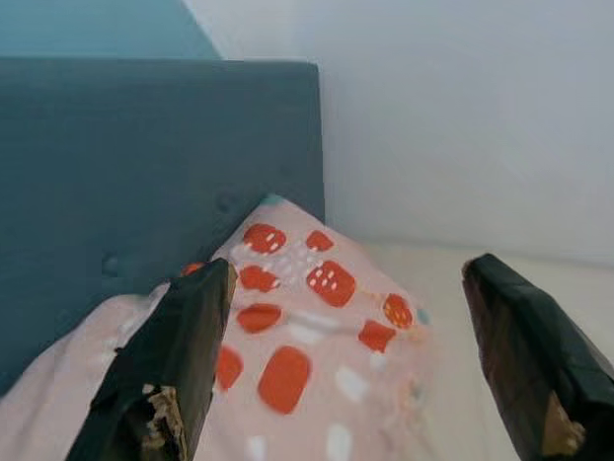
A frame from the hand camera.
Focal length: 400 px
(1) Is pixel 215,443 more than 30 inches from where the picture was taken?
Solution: No.
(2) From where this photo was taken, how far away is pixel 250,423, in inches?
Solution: 14.3 inches.
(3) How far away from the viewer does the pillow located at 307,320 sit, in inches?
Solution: 19.0 inches.
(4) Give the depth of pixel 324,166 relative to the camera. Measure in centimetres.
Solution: 98.6 centimetres.
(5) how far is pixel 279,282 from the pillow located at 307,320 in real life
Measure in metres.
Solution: 0.061 metres.
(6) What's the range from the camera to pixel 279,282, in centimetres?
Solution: 51.0 centimetres.
